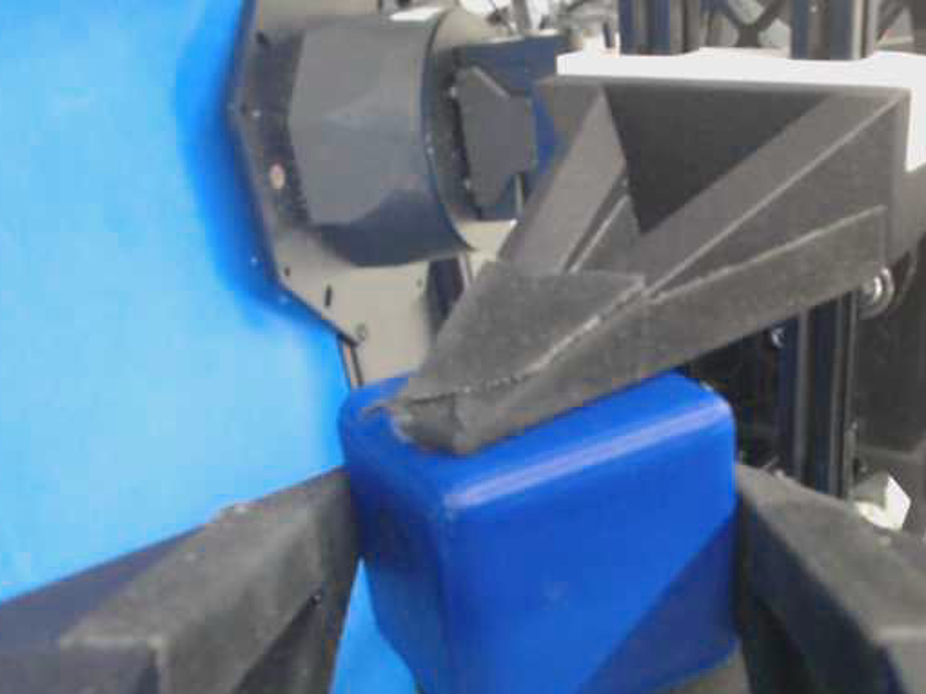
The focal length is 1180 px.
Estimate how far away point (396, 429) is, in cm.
13.8
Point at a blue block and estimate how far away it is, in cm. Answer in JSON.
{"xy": [551, 567], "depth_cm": 13.1}
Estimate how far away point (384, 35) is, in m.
0.563
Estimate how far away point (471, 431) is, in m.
0.131
